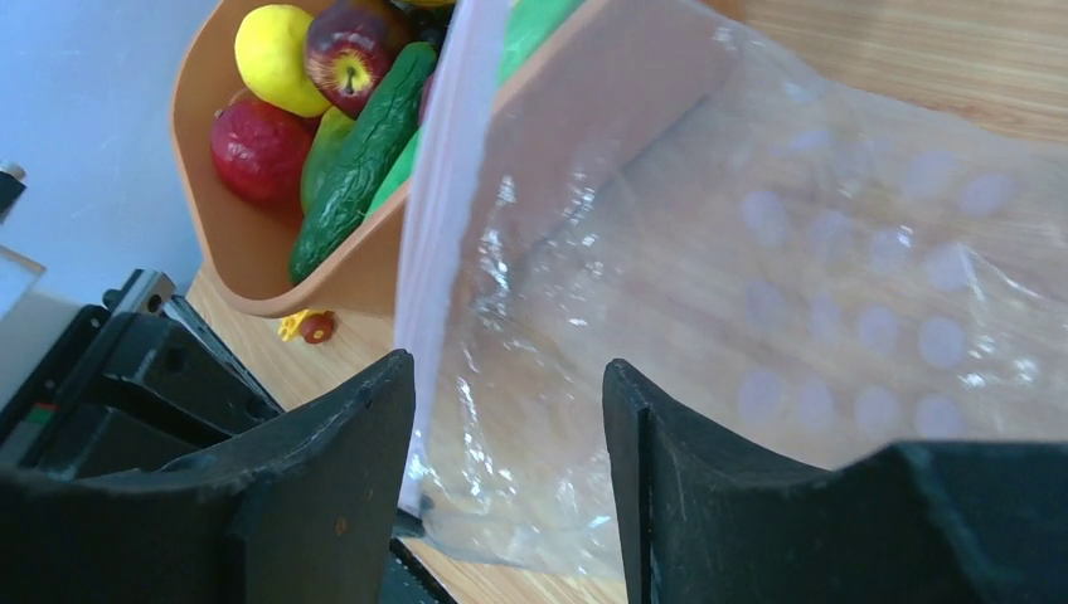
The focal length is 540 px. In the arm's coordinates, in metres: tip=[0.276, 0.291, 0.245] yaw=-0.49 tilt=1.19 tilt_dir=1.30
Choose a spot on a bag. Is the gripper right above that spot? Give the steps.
Bag: pixel (699, 214)
Going straight down, the gripper lands at: (691, 408)
Offset right in the image: about 0.016 m
Offset up in the image: about 0.129 m
Image right, in the arm's axes = (cos(yaw), sin(yaw)) = (cos(-0.49), sin(-0.49)) = (0.882, -0.471)
Image up, in the arm's axes = (-sin(yaw), cos(yaw)) = (0.471, 0.882)
Move = offset right * image right + offset up * image up = 0.016 * (0.882, -0.471) + 0.129 * (0.471, 0.882) = (0.075, 0.106) m
Goal = tip + move = (0.276, 0.291) + (0.075, 0.106) = (0.351, 0.397) m
Length of the move = sqrt(0.075^2 + 0.106^2) = 0.130 m
Lined up (within 0.02 m)? 0.130 >= 0.02, so no
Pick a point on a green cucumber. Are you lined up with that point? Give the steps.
Green cucumber: pixel (387, 122)
Going straight down, the gripper lands at: (691, 408)
Offset right in the image: about -0.128 m
Offset up in the image: about 0.159 m
Image right, in the arm's axes = (cos(yaw), sin(yaw)) = (cos(-0.49), sin(-0.49)) = (0.882, -0.471)
Image up, in the arm's axes = (-sin(yaw), cos(yaw)) = (0.471, 0.882)
Move = offset right * image right + offset up * image up = -0.128 * (0.882, -0.471) + 0.159 * (0.471, 0.882) = (-0.038, 0.201) m
Goal = tip + move = (0.276, 0.291) + (-0.038, 0.201) = (0.238, 0.492) m
Length of the move = sqrt((-0.038)^2 + 0.201^2) = 0.205 m
Lined up (within 0.02 m)? 0.205 >= 0.02, so no
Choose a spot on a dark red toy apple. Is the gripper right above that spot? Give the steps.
Dark red toy apple: pixel (261, 137)
Going straight down, the gripper lands at: (691, 408)
Offset right in the image: about -0.249 m
Offset up in the image: about 0.186 m
Image right, in the arm's axes = (cos(yaw), sin(yaw)) = (cos(-0.49), sin(-0.49)) = (0.882, -0.471)
Image up, in the arm's axes = (-sin(yaw), cos(yaw)) = (0.471, 0.882)
Move = offset right * image right + offset up * image up = -0.249 * (0.882, -0.471) + 0.186 * (0.471, 0.882) = (-0.132, 0.281) m
Goal = tip + move = (0.276, 0.291) + (-0.132, 0.281) = (0.144, 0.572) m
Length of the move = sqrt((-0.132)^2 + 0.281^2) = 0.310 m
Lined up (within 0.02 m)? 0.310 >= 0.02, so no
